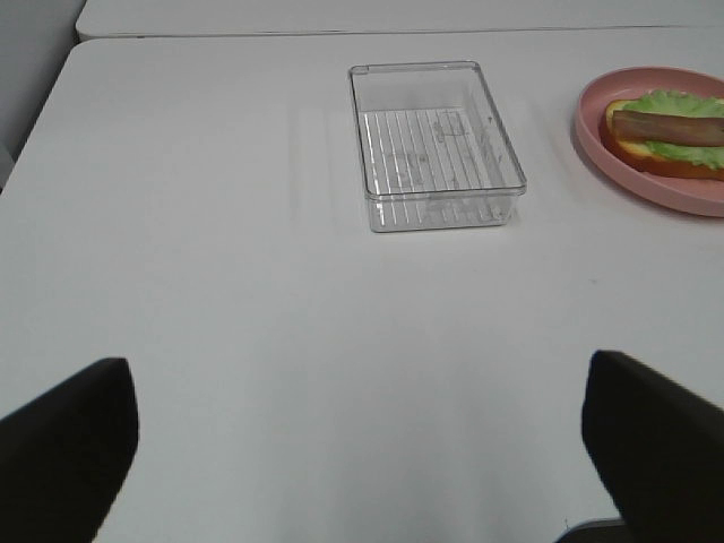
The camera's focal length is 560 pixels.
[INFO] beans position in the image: not in frame
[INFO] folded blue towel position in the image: not found
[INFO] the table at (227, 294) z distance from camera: 44 cm
